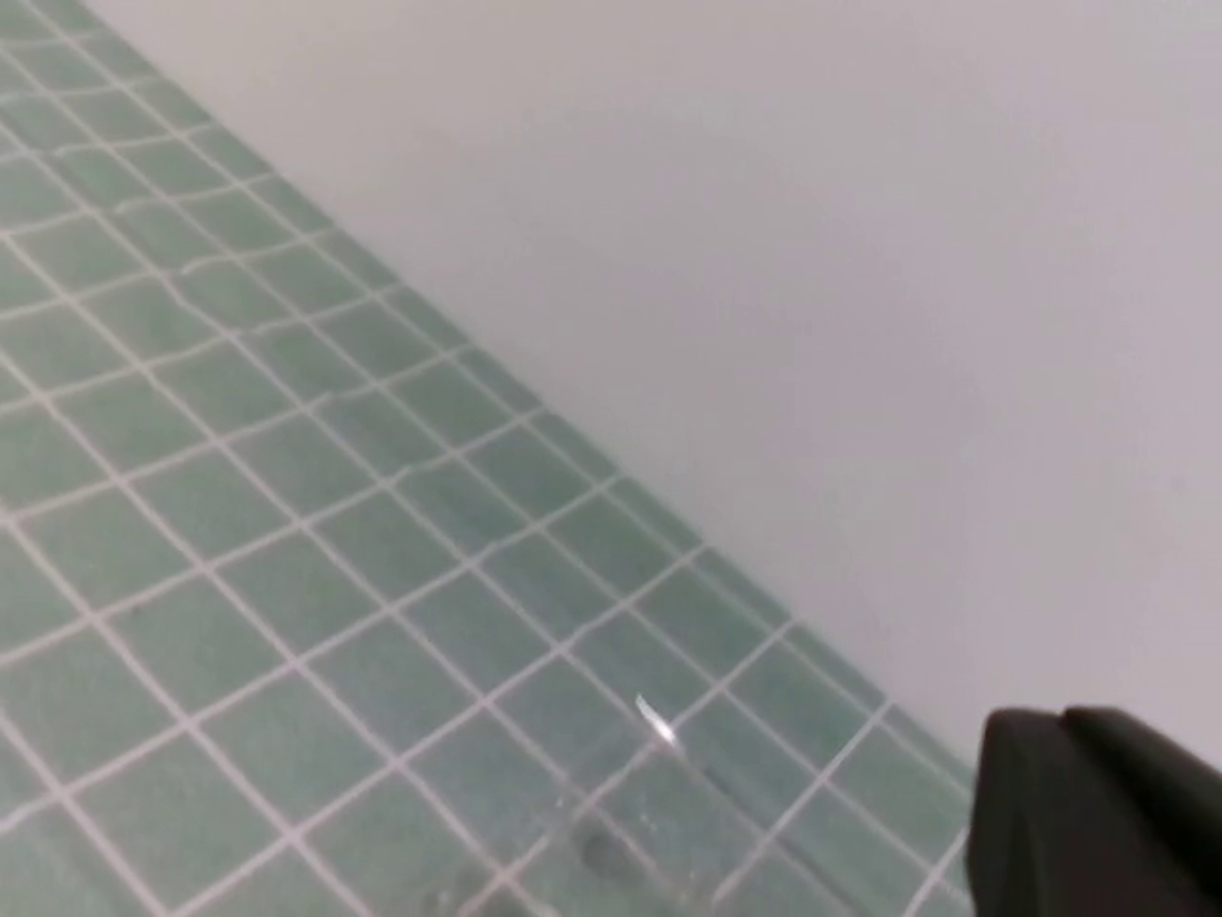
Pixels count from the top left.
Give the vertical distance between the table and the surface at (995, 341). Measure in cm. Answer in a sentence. Its height is 14.3 cm.
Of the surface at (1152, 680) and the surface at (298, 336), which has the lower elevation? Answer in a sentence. It's the surface at (298, 336).
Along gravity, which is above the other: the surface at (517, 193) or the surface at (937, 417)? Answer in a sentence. It's the surface at (937, 417).
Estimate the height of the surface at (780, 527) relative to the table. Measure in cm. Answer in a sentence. It's 2.7 cm up.
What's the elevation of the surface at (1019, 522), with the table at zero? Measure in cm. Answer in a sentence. Its height is 9.5 cm.
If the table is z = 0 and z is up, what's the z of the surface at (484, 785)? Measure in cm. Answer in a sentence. Its height is 0.0 cm.
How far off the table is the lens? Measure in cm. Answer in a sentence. It's 30.4 cm up.
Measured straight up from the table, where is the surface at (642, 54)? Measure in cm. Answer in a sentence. It's 15.3 cm up.
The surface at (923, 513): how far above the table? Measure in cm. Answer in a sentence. Its height is 7.4 cm.
